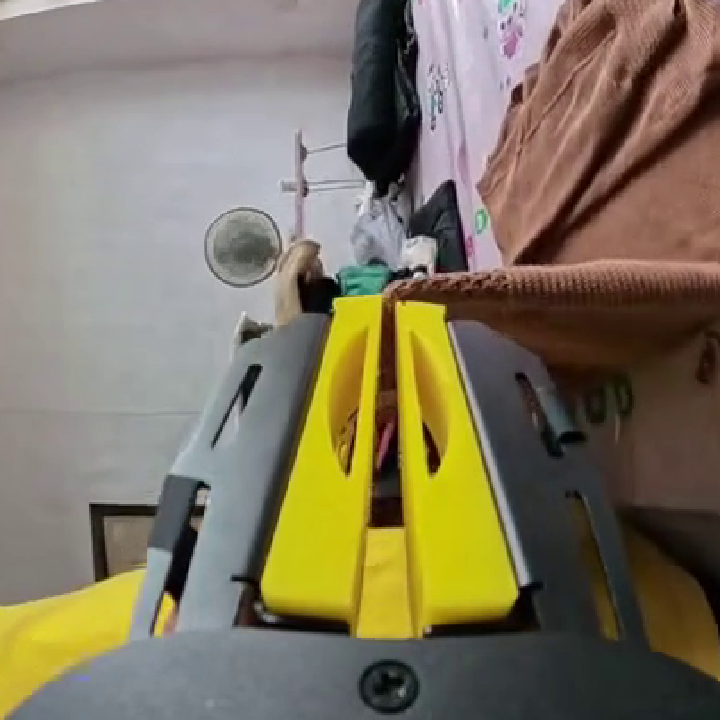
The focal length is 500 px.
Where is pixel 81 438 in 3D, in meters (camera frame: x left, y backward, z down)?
(1.269, -2.094, 0.385)

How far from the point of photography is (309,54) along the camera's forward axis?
2447mm

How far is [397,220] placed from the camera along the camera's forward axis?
53.51 inches

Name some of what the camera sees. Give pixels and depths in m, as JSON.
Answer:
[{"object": "fan", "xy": [242, 247], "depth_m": 1.406}]

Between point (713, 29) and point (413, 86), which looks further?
point (413, 86)

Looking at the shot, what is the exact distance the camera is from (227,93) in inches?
93.76

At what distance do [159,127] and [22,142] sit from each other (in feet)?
2.828

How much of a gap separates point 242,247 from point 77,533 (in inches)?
63.33

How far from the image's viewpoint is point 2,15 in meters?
1.857

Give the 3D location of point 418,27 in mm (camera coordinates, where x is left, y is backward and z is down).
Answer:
(-151, -1097, -845)

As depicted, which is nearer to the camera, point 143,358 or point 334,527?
point 334,527

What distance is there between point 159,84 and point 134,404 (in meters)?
1.720

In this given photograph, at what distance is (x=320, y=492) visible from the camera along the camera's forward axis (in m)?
0.076

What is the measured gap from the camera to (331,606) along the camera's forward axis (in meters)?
0.063

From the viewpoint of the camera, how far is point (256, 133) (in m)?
2.361

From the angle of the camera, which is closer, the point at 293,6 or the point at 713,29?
the point at 713,29

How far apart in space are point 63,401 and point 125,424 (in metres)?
0.341

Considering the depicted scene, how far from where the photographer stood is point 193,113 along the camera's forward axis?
2355 millimetres
